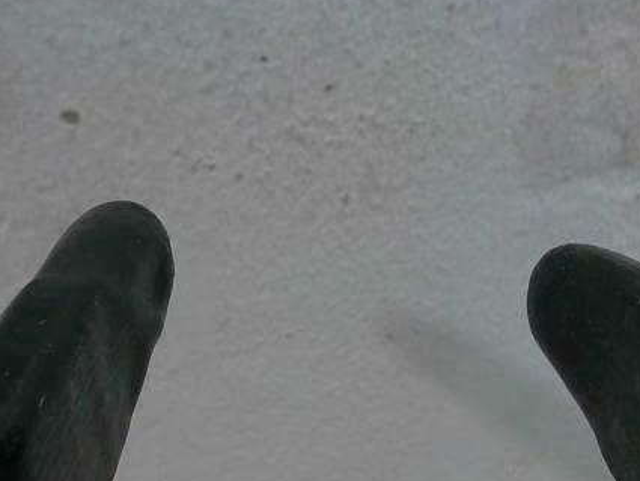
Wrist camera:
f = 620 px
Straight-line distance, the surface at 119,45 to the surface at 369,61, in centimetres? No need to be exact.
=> About 5 cm
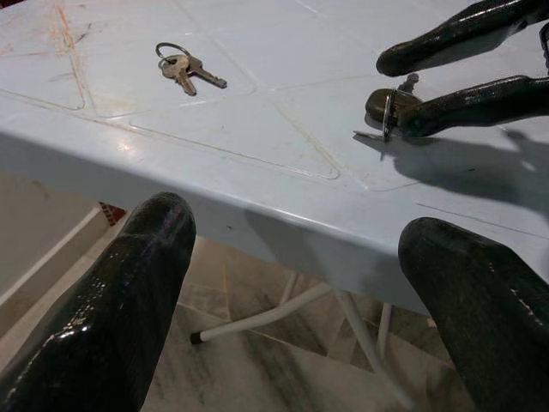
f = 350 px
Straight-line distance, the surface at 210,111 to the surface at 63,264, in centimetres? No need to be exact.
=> About 92 cm
